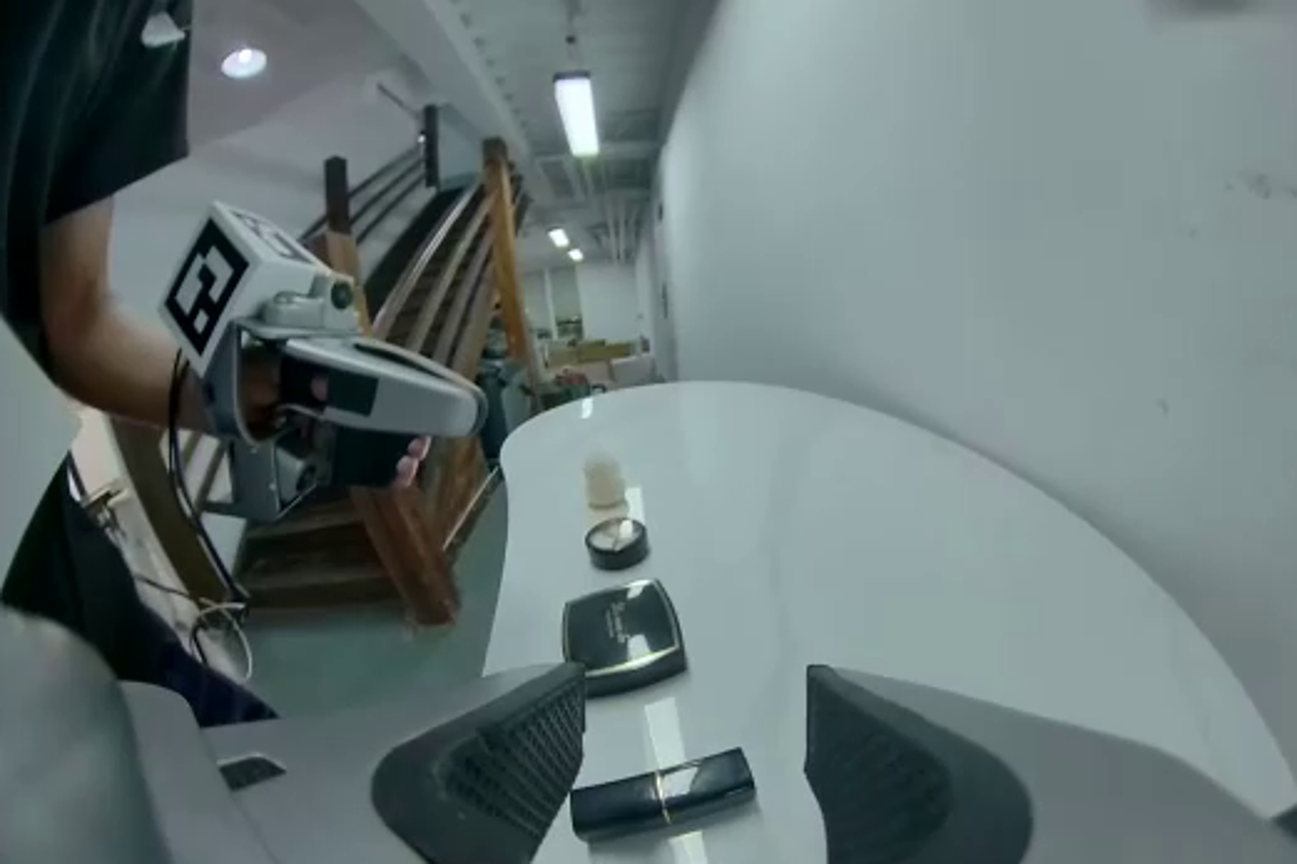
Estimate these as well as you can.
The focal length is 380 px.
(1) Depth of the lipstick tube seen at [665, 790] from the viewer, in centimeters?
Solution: 12.8 cm
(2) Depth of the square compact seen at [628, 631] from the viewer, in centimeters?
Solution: 20.4 cm
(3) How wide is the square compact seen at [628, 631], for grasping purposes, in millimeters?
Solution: 67 mm
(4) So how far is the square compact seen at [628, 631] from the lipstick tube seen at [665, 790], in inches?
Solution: 3.6 in
